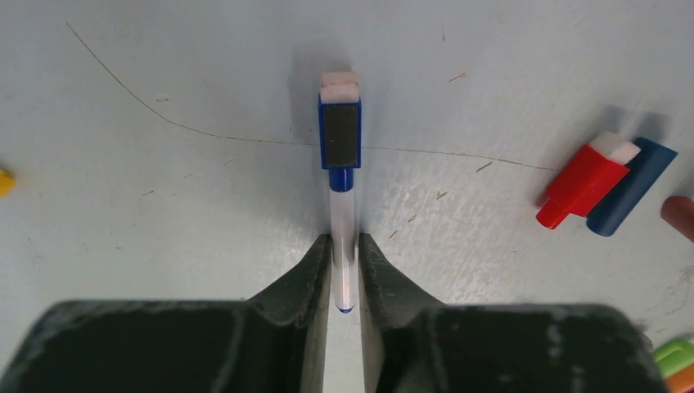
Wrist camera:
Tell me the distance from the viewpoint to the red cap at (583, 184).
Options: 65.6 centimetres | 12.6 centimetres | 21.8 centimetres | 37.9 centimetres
12.6 centimetres
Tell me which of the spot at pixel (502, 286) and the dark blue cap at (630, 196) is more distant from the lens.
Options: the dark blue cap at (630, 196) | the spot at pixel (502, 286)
the spot at pixel (502, 286)
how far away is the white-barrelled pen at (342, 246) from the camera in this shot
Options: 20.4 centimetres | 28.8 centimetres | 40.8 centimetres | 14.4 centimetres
14.4 centimetres
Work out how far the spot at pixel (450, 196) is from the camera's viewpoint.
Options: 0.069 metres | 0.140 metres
0.140 metres
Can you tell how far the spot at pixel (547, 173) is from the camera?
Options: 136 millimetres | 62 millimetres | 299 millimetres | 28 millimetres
136 millimetres
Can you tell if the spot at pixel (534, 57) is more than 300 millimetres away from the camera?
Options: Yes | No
No
